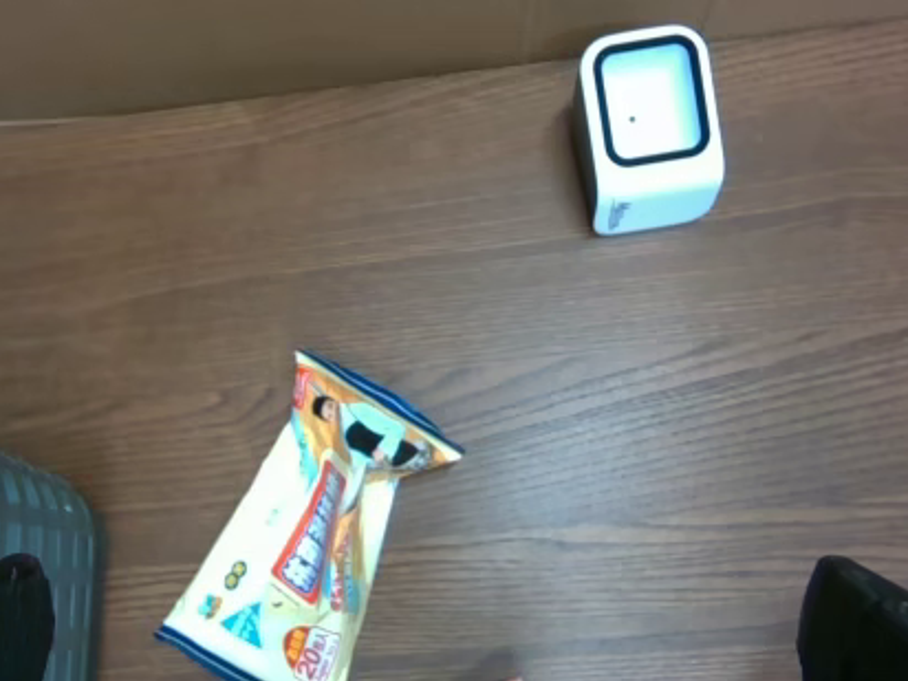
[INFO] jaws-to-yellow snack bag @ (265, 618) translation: 3.7 in left, 11.4 in down, 10.4 in forward
